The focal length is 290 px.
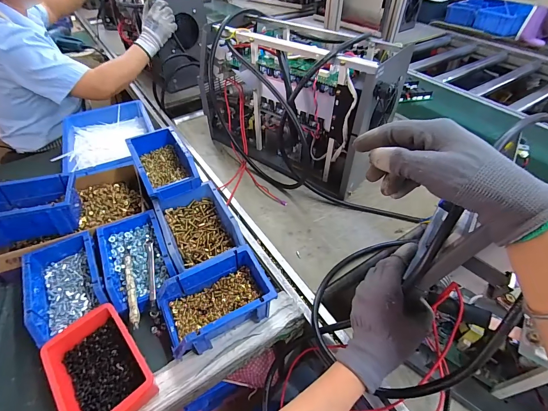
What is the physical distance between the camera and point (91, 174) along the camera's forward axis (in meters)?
0.63

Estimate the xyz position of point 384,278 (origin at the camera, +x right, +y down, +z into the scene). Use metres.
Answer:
(0.131, 0.087, 0.351)

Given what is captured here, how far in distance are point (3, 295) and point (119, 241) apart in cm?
20.4

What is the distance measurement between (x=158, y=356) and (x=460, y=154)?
46.1cm

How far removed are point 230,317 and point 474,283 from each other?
0.980 feet

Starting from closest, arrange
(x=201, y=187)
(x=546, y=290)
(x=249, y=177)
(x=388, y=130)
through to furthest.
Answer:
(x=546, y=290) → (x=388, y=130) → (x=201, y=187) → (x=249, y=177)

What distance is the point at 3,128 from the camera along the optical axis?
36.34 inches

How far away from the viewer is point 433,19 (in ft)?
5.57

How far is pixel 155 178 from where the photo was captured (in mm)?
581

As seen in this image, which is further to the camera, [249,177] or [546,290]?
[249,177]

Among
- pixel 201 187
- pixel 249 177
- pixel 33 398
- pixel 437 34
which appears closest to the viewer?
pixel 33 398

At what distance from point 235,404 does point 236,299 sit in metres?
0.39

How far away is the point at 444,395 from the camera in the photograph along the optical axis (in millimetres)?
386

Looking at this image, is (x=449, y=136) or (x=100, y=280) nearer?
(x=449, y=136)

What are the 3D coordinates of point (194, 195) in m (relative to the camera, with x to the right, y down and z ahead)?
(-0.160, -0.020, 0.582)

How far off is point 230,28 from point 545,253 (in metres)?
0.68

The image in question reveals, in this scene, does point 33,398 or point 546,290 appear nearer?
point 546,290

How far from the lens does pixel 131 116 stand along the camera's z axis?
2.779ft

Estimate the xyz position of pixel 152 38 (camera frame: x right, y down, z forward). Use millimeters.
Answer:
(-381, -522, 898)

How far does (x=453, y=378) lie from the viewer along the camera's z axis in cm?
32.7

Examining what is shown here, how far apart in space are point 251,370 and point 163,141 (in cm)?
50.8

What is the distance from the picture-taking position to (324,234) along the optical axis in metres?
0.61

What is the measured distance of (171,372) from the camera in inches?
16.34
